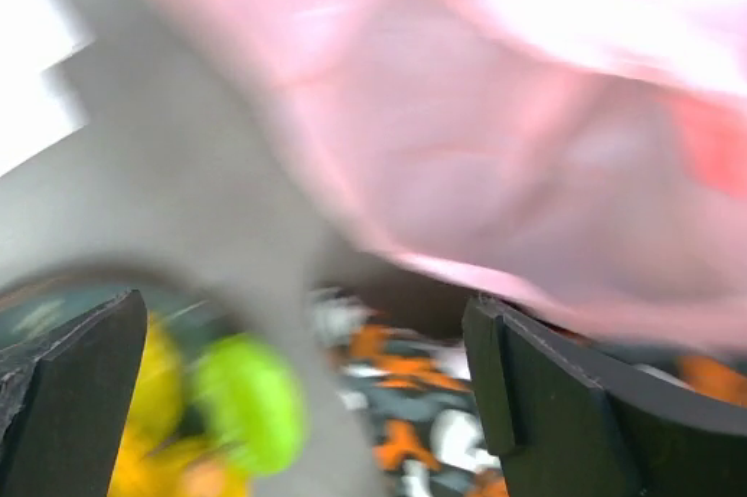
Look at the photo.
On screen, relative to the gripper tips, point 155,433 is lower.
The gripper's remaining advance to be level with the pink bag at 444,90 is 10.1 in.
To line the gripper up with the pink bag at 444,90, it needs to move 3.6 in right.
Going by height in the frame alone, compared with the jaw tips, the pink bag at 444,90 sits higher.
